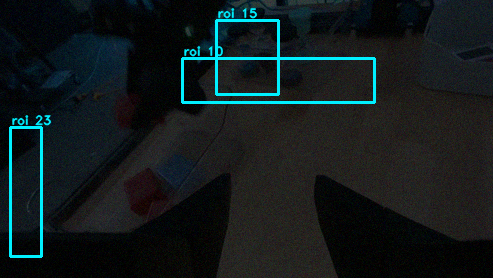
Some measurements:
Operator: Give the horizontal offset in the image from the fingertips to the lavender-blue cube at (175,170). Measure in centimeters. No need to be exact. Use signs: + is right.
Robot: -12
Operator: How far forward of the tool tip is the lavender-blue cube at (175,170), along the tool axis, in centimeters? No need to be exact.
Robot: 25
